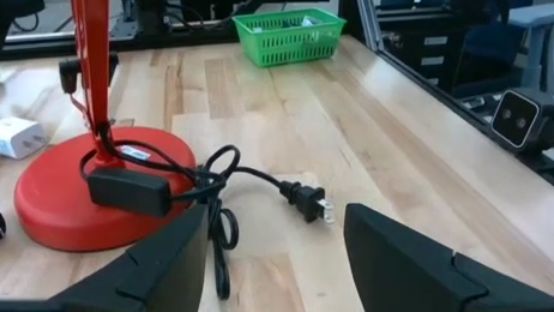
- Is the gap between the camera and the surface at (440, 148) smaller than 900mm? Answer in JSON.
- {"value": true}
- Find the real distance, not the image one, between the surface at (311, 76) and the surface at (146, 279). (in mm) Answer in JSON.
- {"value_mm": 504}
- Depth to the surface at (311, 76), please. (in mm) Answer in JSON.
- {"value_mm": 545}
- Tell me the distance between the camera and the surface at (146, 279). (in mm) Answer in JSON.
- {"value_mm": 63}
- How far is the surface at (25, 286) away from the surface at (417, 141)? (in mm) Answer in JSON.
- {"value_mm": 353}
